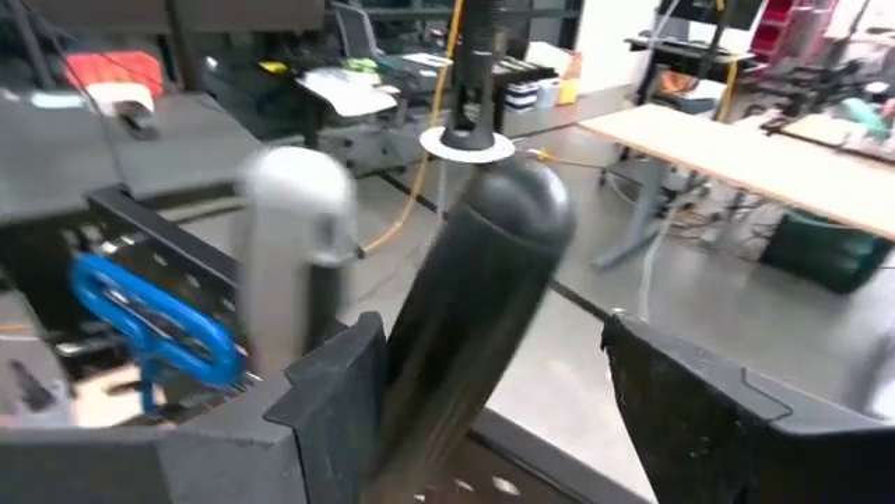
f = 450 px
If someone said the blue-handled T-key located at x=147, y=315 is to the right of the black-handled screwdriver located at x=476, y=303 in this photo, would they be right?
A. yes
B. no
=> B
Would pushing the blue-handled T-key located at x=147, y=315 toward the gripper mean moving it rightward in the camera's view?
A. no
B. yes
=> B
If the blue-handled T-key located at x=147, y=315 were perfectly sharp in this shot, would any blur on the black-handled screwdriver located at x=476, y=303 come from it being behind the focus or in front of the focus?
A. behind the focus
B. in front of the focus
=> B
If someone wrongly assumed the blue-handled T-key located at x=147, y=315 and the black-handled screwdriver located at x=476, y=303 were equally far from the camera, would they underestimate or overestimate how big the black-handled screwdriver located at x=476, y=303 is compared with the blue-handled T-key located at x=147, y=315?
A. underestimate
B. overestimate
=> B
